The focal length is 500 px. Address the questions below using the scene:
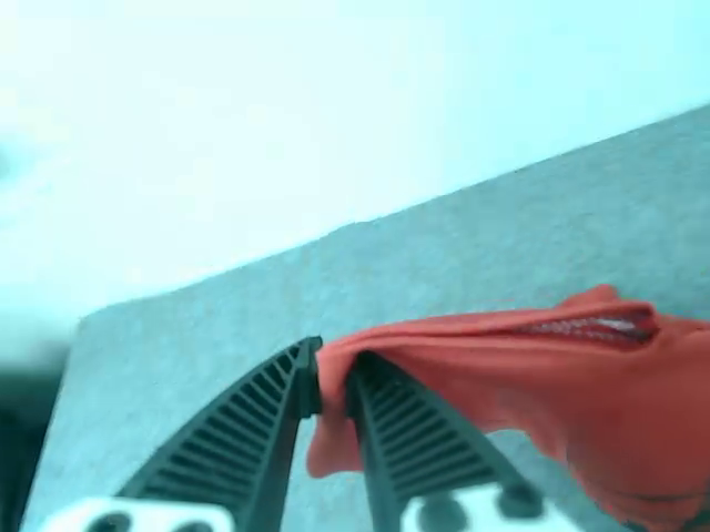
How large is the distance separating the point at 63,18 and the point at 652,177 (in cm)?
53.2

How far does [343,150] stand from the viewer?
1.679ft

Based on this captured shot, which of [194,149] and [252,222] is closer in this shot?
[194,149]

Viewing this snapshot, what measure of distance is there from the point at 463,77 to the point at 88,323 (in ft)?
1.801

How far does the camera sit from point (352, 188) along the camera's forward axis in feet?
1.807

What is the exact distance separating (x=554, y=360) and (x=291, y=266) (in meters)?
0.464

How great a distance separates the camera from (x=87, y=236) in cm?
57.4

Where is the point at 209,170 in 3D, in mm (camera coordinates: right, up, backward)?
(-148, 100, -517)

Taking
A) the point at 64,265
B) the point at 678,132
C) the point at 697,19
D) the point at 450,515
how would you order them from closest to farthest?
the point at 450,515, the point at 697,19, the point at 678,132, the point at 64,265

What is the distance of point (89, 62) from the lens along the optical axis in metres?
0.422

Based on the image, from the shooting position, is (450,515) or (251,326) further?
(251,326)

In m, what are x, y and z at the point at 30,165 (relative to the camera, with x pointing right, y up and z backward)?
(-0.319, 0.100, -0.497)

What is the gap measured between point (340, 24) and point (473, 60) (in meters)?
0.124

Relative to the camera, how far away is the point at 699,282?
1.322 ft

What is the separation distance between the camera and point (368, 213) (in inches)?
22.77

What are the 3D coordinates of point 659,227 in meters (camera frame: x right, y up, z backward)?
(0.271, 0.035, -0.445)

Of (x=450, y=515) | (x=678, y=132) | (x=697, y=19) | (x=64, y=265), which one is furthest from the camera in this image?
(x=64, y=265)

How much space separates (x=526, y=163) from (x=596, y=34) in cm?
13.9

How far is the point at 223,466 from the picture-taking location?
0.088m

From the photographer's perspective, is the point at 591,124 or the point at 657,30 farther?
the point at 591,124

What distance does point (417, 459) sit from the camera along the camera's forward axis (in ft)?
0.288

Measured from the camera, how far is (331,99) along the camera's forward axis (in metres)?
0.467

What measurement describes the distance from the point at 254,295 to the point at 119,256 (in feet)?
0.566
